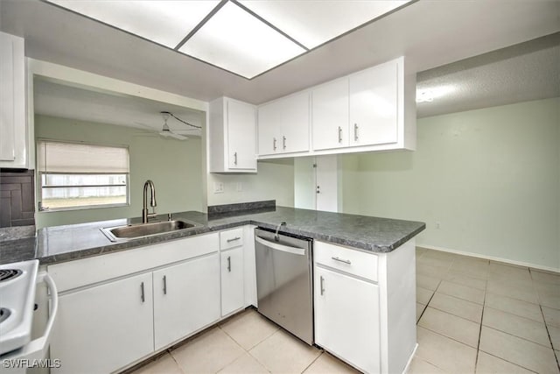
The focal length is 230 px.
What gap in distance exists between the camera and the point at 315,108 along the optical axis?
212 centimetres

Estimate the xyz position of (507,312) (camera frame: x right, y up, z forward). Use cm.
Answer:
(211, -116, 211)

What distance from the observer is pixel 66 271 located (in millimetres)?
1248

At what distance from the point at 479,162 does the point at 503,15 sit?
114 inches

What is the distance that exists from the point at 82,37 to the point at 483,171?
185 inches

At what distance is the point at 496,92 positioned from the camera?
271cm

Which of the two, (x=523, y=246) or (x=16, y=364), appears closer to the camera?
(x=16, y=364)

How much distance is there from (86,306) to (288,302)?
1292 mm

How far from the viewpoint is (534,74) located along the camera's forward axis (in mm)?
2266

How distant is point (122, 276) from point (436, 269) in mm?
3554

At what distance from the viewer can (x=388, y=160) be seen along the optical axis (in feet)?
14.4

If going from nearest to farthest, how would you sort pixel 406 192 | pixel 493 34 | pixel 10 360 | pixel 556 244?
pixel 10 360, pixel 493 34, pixel 556 244, pixel 406 192

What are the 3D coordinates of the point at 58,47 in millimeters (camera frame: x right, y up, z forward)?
(-1432, 898, 1475)

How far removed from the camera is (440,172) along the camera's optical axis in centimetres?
376

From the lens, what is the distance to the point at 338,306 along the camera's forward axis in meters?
1.49

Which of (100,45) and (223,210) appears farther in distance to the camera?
(223,210)

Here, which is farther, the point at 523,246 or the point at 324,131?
the point at 523,246

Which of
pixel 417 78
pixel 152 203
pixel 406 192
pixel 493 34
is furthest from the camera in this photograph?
pixel 406 192

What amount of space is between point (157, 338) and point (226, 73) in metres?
2.02

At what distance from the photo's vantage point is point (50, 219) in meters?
3.62

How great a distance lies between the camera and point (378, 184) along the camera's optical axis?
4512 mm

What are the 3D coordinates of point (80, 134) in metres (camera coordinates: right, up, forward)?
(-3.32, 0.88, 3.81)

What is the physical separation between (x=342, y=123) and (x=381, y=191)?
3.01 metres
